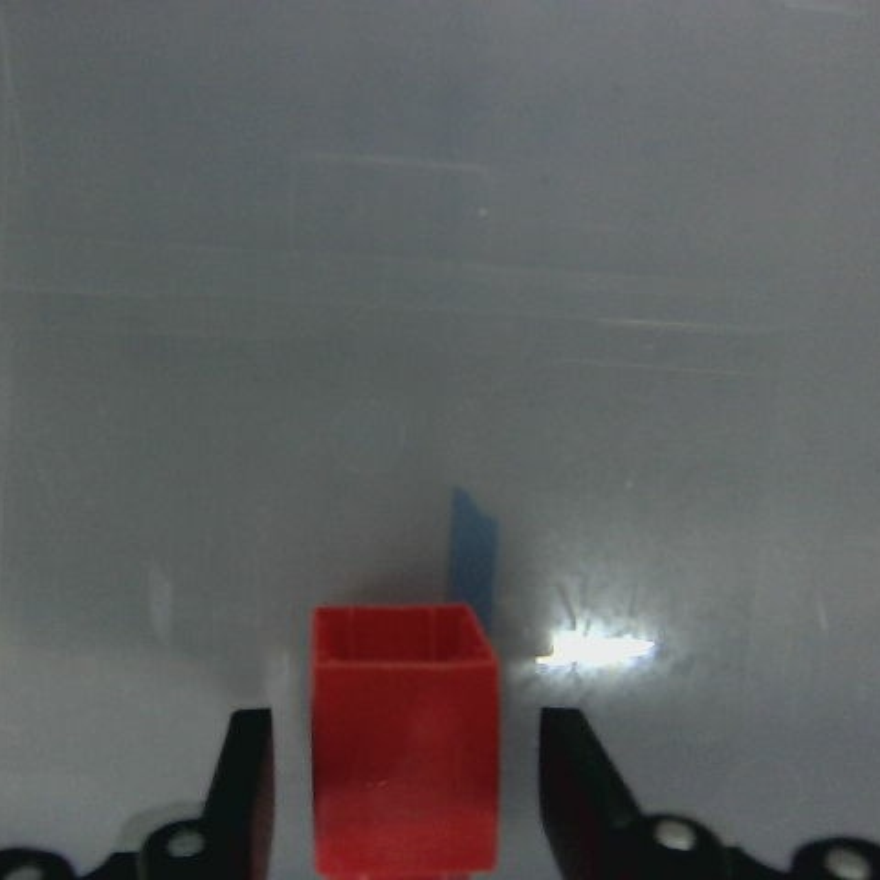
gripper line to the red block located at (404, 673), vertical (wrist cam) = 2.1cm up
the red block horizontal offset from tool tip = 0.3cm to the left
